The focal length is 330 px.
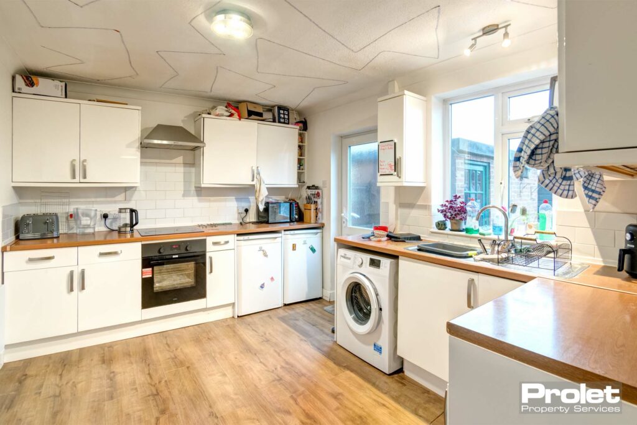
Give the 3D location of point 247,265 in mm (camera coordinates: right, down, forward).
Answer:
(-730, 547, 3436)

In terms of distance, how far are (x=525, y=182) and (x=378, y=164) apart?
1100 mm

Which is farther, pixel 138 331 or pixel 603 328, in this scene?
pixel 138 331

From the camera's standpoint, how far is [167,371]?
241 cm

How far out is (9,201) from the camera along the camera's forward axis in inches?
102

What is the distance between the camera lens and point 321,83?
315cm

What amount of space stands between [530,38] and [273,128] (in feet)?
8.52

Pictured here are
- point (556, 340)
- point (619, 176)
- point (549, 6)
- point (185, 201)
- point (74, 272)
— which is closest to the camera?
point (556, 340)

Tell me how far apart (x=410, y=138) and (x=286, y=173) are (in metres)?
1.74

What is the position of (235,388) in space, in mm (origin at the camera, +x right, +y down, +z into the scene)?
(-551, 1169, 2205)

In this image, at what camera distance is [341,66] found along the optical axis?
2713 mm

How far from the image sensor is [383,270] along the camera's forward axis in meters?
2.35

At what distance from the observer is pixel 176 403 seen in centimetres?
205

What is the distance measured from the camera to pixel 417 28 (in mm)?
2059

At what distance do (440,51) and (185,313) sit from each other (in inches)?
123

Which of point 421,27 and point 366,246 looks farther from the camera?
point 366,246

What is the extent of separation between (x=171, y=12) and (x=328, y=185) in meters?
2.36

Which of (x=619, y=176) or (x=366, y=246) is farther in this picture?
(x=366, y=246)

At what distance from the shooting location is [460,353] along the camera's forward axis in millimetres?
988

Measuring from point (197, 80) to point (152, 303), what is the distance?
207cm

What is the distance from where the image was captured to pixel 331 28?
208 centimetres

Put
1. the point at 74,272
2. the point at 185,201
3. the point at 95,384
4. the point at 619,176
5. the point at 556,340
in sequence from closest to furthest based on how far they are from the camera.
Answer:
1. the point at 556,340
2. the point at 619,176
3. the point at 95,384
4. the point at 74,272
5. the point at 185,201

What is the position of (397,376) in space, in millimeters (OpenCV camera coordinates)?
(555, 1153, 2342)
